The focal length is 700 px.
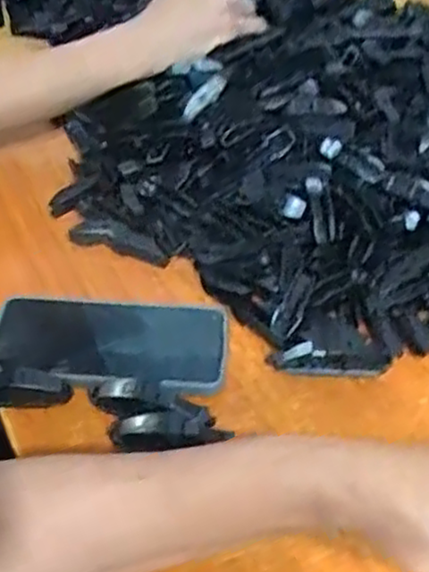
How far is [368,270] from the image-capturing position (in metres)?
0.537

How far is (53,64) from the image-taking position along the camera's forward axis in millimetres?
661

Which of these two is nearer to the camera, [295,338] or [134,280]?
[295,338]

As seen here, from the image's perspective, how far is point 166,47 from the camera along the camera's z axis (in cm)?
68.3

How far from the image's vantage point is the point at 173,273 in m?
0.560

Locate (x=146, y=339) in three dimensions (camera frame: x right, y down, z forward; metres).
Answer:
(-0.048, 0.038, 0.483)

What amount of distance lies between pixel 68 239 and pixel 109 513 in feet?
1.044

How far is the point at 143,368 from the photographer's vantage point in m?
0.464

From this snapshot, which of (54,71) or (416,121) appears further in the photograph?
(54,71)

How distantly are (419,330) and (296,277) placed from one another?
9.4cm

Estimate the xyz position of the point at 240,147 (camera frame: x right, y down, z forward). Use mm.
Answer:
(19, -107, 598)

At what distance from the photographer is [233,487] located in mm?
299

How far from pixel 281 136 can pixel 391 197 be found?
9.9 cm

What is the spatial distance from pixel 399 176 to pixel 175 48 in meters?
0.246

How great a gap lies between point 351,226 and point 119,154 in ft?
0.693

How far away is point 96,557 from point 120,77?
0.492 meters

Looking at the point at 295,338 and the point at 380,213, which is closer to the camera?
the point at 295,338

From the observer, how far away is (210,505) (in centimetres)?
29.9

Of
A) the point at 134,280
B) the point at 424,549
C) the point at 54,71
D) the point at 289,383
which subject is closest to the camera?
the point at 424,549

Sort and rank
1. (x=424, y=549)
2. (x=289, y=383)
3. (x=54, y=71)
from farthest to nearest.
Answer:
1. (x=54, y=71)
2. (x=289, y=383)
3. (x=424, y=549)

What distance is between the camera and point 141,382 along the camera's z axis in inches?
17.87

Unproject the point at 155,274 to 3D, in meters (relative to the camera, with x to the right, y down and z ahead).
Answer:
(-0.047, -0.007, 0.559)

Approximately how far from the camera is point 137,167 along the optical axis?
0.613 meters
